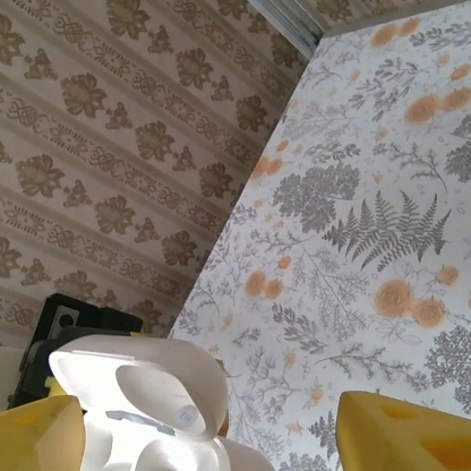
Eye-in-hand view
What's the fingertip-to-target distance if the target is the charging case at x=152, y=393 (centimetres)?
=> 1.3 cm.
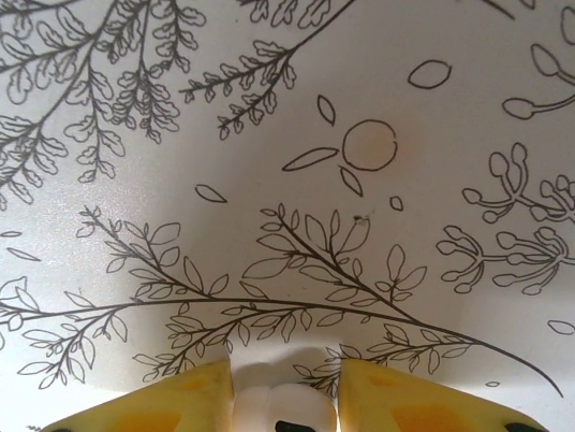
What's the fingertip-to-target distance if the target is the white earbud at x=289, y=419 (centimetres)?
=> 1.0 cm.
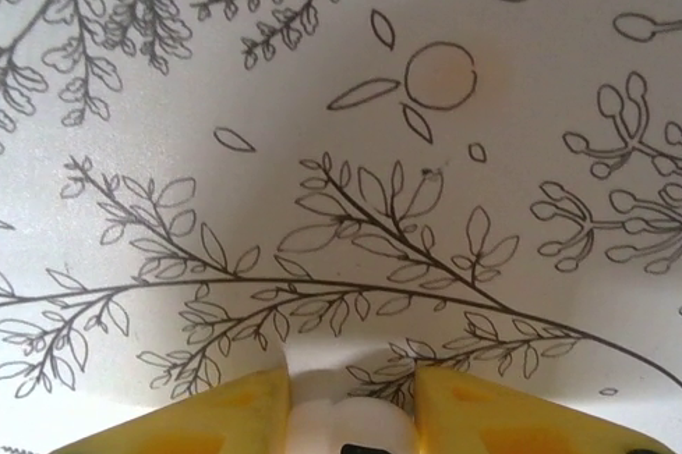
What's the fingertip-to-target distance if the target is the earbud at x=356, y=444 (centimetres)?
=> 1.1 cm.
